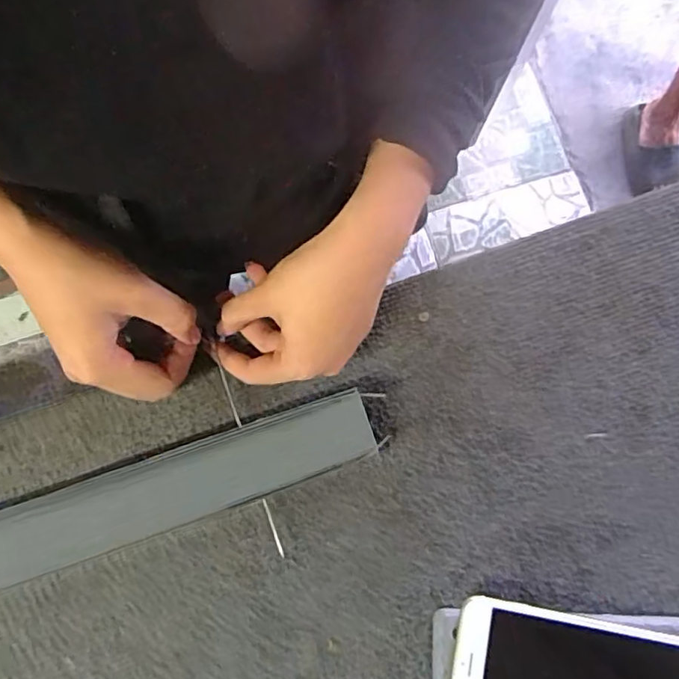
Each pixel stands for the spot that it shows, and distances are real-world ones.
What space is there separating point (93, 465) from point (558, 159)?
1358mm

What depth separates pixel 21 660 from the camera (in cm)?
35.2

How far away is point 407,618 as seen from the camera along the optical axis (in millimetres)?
359

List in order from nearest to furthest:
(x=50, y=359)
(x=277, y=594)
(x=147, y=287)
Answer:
1. (x=147, y=287)
2. (x=277, y=594)
3. (x=50, y=359)

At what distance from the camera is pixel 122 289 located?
1.052 ft

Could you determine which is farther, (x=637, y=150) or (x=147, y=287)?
(x=637, y=150)

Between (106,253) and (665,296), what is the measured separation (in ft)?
1.193

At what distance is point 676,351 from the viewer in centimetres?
38.7

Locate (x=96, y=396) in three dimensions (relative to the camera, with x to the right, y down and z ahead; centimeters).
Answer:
(-16.4, 3.9, 38.6)

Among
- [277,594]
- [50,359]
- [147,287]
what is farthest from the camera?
[50,359]

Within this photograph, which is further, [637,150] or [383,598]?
[637,150]

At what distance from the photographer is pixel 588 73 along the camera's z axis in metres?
1.442

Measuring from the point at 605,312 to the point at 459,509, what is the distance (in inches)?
6.55

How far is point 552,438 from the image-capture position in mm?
378

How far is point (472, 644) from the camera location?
13.47 inches

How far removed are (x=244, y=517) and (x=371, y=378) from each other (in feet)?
0.406

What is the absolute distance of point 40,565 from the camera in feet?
1.197

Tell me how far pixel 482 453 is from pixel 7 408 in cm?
123.5

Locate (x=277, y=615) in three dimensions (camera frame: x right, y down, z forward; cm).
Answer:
(-3.9, 17.4, 35.8)

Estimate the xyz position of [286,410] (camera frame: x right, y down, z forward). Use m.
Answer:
(-0.035, 0.048, 0.381)

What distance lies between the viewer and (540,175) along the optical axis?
1408mm

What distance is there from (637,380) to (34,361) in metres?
1.288

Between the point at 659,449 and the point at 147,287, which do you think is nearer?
the point at 147,287
